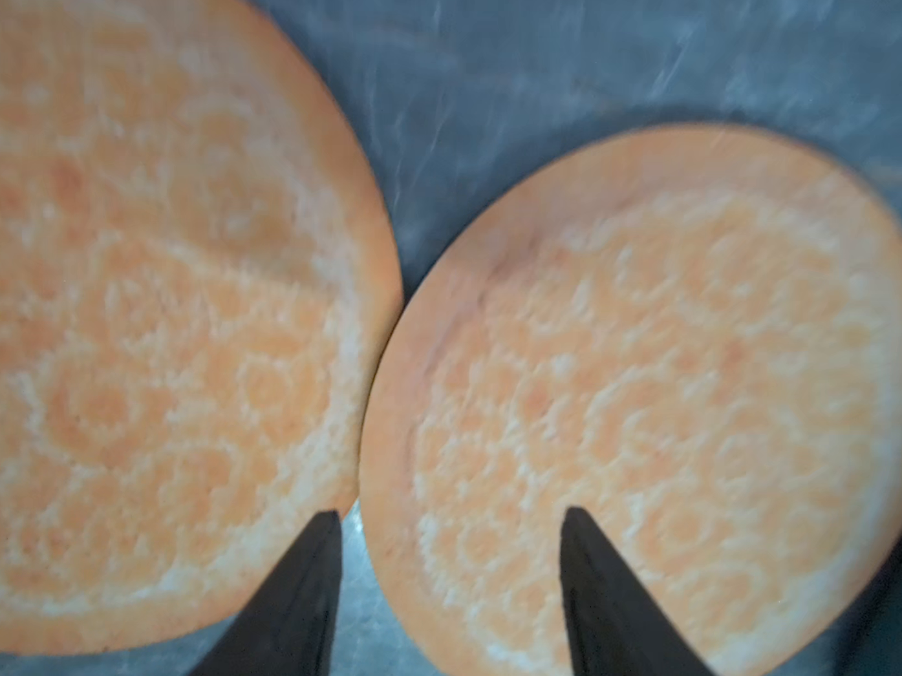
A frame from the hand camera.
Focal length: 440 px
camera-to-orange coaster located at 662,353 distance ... 15.4 cm
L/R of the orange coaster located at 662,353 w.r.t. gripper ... right
